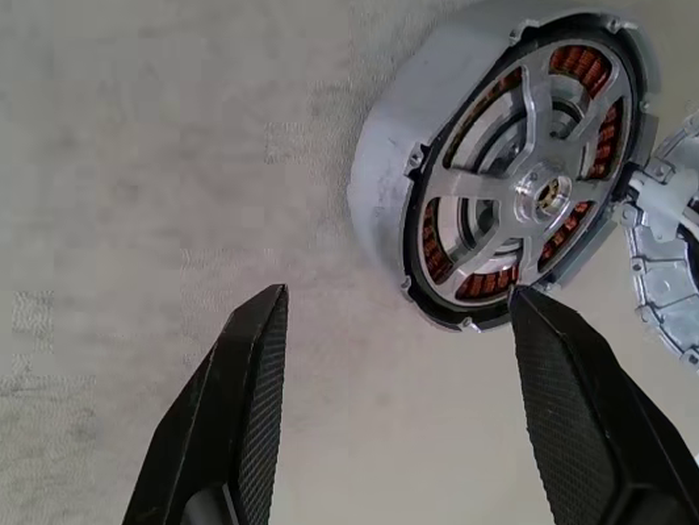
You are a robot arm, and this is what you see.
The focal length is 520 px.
Input: What's the round grey metal motor housing at pixel 484,187's width (centimeters)?
Output: 10.0 centimeters
